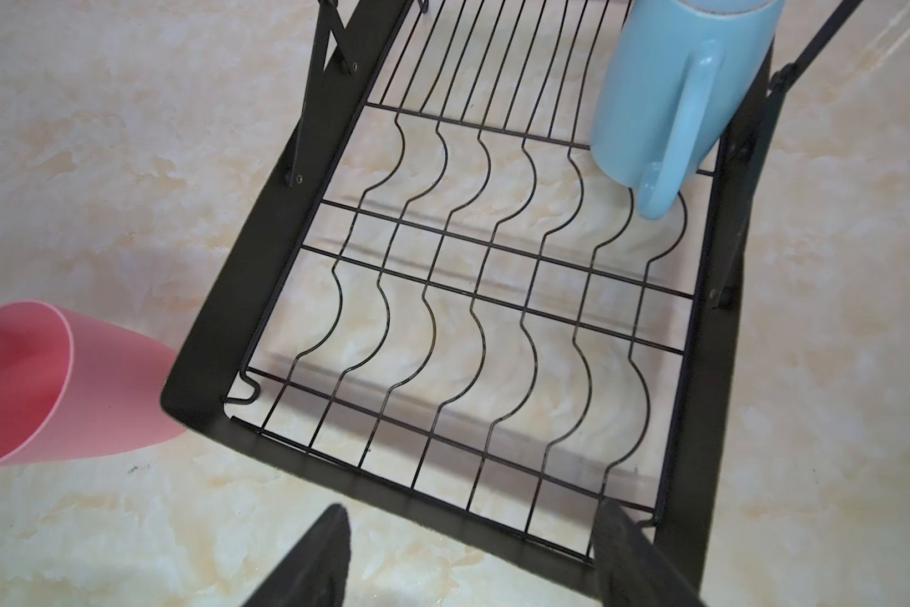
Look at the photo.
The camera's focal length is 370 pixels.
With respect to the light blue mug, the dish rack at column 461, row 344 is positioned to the left in the frame.
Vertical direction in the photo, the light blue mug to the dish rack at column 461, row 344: down.
